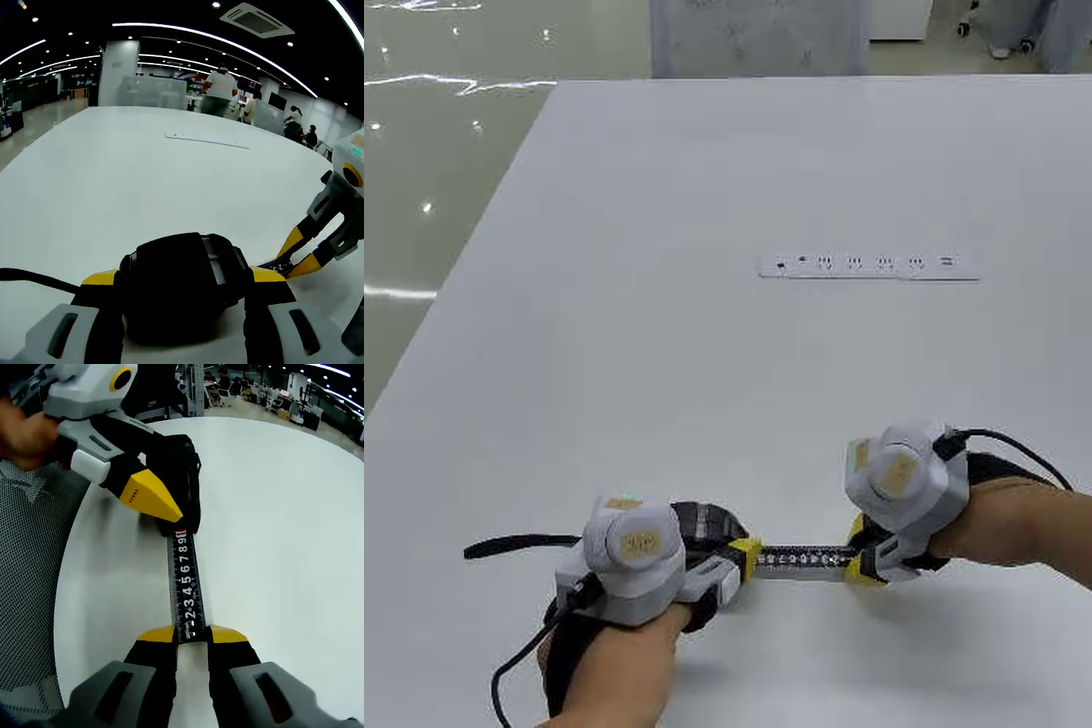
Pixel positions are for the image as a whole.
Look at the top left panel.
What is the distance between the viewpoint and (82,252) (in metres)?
0.135

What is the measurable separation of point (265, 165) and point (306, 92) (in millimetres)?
7049

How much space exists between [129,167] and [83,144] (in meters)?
0.173

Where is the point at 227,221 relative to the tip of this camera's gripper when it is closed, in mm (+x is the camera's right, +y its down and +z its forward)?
(54, -11, 100)

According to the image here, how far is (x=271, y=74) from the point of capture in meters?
4.533

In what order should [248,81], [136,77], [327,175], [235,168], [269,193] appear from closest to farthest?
1. [327,175]
2. [269,193]
3. [235,168]
4. [136,77]
5. [248,81]

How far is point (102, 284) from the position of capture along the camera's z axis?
70mm

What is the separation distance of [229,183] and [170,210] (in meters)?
0.142

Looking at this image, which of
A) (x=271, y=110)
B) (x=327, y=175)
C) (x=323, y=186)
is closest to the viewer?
(x=327, y=175)

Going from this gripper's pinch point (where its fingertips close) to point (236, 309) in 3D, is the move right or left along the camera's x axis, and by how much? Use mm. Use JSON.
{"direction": "right", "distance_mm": 41}

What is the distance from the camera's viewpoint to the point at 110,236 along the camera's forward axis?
0.161 meters

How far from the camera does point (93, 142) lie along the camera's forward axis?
0.355 m

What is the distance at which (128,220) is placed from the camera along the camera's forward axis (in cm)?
18.6

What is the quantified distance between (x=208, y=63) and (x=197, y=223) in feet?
23.091

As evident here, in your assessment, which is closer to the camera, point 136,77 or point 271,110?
point 136,77

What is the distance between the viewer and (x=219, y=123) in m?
0.798

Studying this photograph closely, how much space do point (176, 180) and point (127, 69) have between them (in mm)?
5255

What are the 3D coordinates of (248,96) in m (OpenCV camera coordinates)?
(1.580, -2.137, 3.298)

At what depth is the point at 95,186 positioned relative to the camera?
0.225 m

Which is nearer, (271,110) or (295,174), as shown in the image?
(295,174)

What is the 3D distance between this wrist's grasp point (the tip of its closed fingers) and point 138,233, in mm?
85

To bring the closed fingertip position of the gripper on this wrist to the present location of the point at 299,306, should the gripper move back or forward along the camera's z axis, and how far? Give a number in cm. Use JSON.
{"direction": "back", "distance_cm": 6.8}

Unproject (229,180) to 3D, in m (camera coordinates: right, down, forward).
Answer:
(0.094, -0.004, 0.308)

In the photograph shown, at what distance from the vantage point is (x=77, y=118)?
0.546 m

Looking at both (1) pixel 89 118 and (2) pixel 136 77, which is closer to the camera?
(1) pixel 89 118

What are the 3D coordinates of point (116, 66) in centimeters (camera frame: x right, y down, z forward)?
(-200.0, -347.0, 364.0)

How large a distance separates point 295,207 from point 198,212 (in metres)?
0.219
